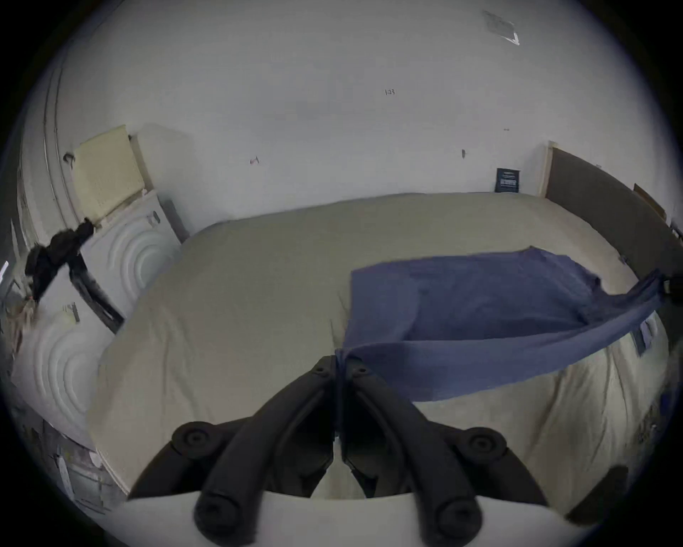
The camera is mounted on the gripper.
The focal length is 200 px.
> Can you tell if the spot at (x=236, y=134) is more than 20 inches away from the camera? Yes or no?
Yes.
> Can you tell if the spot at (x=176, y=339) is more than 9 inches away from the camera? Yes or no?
Yes.
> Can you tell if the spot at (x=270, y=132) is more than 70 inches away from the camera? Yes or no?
No.
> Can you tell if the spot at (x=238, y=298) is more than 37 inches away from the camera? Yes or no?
No.
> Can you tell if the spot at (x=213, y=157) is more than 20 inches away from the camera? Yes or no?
Yes.
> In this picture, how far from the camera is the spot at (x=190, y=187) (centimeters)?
Roughly 83.8 centimeters from the viewpoint.
